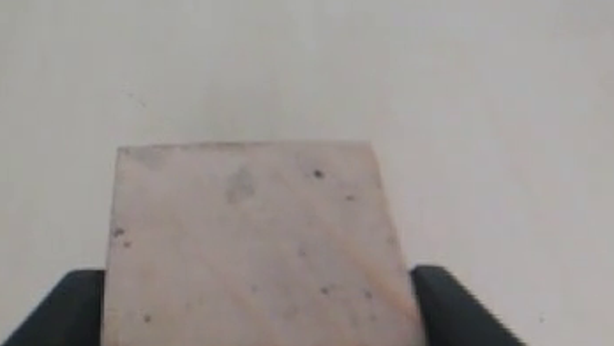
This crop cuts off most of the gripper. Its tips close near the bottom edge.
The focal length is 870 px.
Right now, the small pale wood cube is one inch from the gripper tips.
